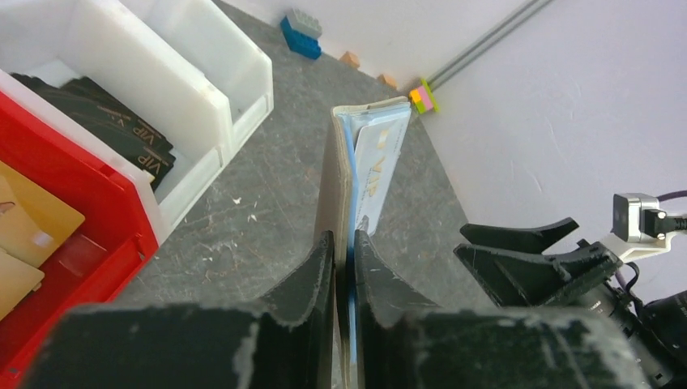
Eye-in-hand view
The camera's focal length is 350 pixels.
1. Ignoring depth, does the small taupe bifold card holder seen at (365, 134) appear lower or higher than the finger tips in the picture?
higher
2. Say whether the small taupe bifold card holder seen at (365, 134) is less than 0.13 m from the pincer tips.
yes
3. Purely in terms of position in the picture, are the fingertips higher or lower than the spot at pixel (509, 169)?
lower
